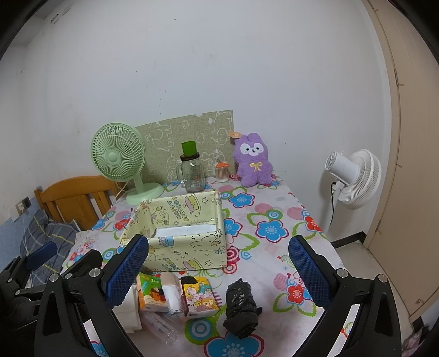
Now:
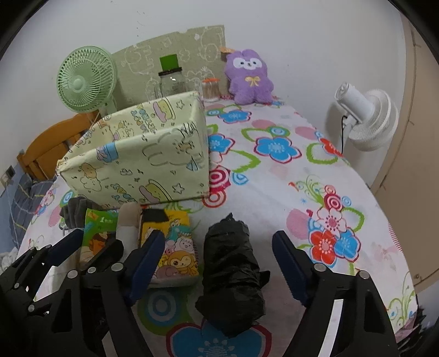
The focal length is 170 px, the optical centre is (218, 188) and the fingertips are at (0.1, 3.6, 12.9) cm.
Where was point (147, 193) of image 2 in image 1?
[187, 264]
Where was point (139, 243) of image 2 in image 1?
[183, 295]
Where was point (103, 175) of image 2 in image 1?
[159, 252]
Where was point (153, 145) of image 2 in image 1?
[198, 241]
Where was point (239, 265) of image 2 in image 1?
[245, 304]
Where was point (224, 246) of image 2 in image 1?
[237, 295]
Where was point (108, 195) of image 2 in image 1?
[159, 264]
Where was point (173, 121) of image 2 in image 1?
[199, 211]
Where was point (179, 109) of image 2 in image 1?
[204, 203]
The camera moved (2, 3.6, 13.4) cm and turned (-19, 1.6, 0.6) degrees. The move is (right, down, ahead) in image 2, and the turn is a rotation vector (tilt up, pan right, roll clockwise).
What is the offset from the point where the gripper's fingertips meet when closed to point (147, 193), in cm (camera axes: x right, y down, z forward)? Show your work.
Match in image 1: (187, 264)
Lens distortion: too large to triangulate
Depth by eye ≈ 19.0 cm
Right of the camera ≈ -8.5 cm
Down from the camera ≈ 0.6 cm
Offset = (right, down, depth) − fingertips = (-8.5, 0.6, 19.0) − (0.1, 3.6, 12.9) = (-8.6, -3.0, 6.1) cm
If I closed now, would that point be between the fingertips? no
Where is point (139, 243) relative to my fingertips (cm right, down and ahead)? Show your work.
Match in image 1: (183, 295)
Lens distortion: too large to triangulate
Depth by eye ≈ 14.3 cm
Right of the camera ≈ -7.5 cm
Down from the camera ≈ 5.2 cm
Offset = (right, down, depth) − fingertips = (-7.5, 5.2, 14.3) − (0.1, 3.6, 12.9) = (-7.6, 1.6, 1.4) cm
If I closed now, would that point be between the fingertips? no
